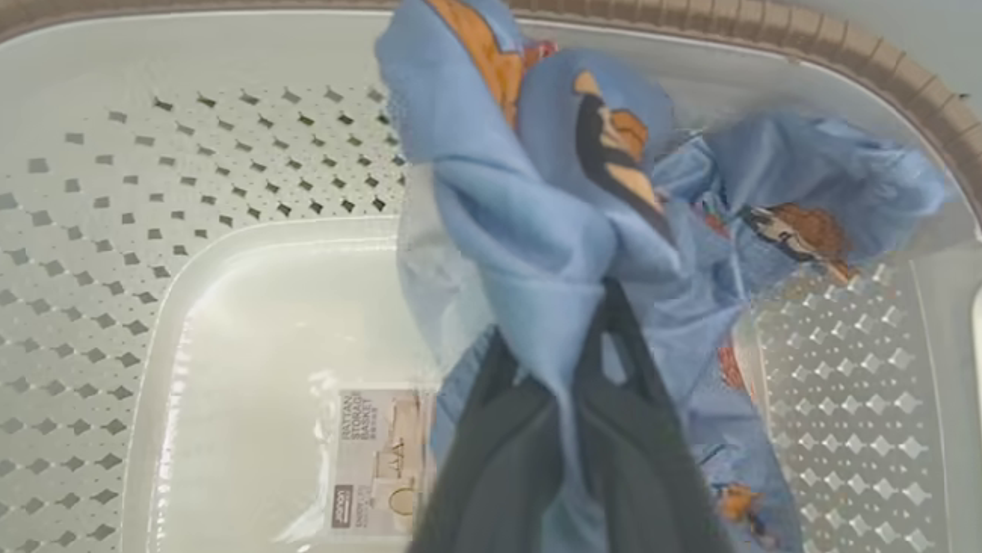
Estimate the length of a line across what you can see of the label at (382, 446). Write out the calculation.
Real span ≈ 5.2 cm
Edge pixels: (378, 537), (386, 389)
Apparent span = √((386 - 378)² + (537 - 389)²) = 148 px
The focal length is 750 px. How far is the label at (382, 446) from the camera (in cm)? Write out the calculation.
Depth = focal length · real span / apparent span = 750 · 5.2 / 148 = 26.4 cm
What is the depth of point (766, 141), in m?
0.198
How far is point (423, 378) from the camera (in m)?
0.282
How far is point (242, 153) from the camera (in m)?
0.241
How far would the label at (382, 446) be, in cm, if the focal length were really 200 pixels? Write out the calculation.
Depth = focal length · real span / apparent span = 200 · 5.2 / 148 = 7.0 cm
